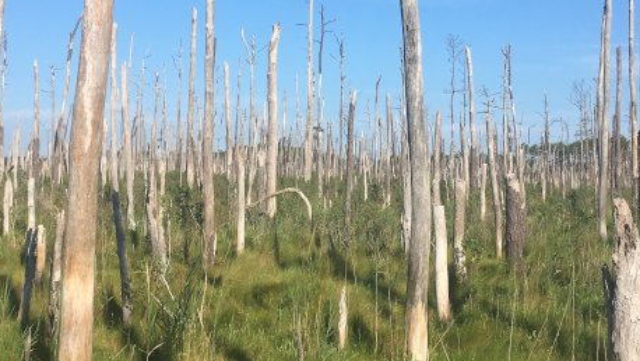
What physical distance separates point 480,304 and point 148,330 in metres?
3.24

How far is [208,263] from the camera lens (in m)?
7.62

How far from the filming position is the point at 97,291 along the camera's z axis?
21.0 ft

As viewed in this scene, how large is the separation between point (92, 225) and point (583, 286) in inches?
207

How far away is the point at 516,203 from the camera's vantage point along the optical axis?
30.0 ft

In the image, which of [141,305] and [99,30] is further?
[141,305]

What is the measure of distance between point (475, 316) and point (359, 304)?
103 centimetres

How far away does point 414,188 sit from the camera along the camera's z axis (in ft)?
17.0

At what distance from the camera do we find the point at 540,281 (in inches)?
315

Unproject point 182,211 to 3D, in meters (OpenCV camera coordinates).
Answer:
(-1.97, 0.45, 10.07)

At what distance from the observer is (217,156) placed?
4927cm

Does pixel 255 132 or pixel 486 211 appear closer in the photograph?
pixel 486 211

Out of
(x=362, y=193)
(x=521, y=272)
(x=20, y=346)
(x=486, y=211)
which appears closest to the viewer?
(x=20, y=346)

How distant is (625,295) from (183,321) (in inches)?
124

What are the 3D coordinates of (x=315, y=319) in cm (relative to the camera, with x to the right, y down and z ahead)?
(-4, 114, 574)

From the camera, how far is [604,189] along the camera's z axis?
13.7 m

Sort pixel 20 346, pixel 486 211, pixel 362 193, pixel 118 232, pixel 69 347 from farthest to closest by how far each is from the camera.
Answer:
pixel 362 193, pixel 486 211, pixel 118 232, pixel 20 346, pixel 69 347

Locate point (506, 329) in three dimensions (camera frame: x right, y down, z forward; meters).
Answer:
(1.53, 1.22, 5.77)

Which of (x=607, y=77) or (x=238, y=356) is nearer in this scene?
(x=238, y=356)

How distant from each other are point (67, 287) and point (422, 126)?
275 cm

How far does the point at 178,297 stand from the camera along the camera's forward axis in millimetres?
5517

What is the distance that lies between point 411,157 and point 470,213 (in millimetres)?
11132

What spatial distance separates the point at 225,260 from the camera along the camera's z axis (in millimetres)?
7928
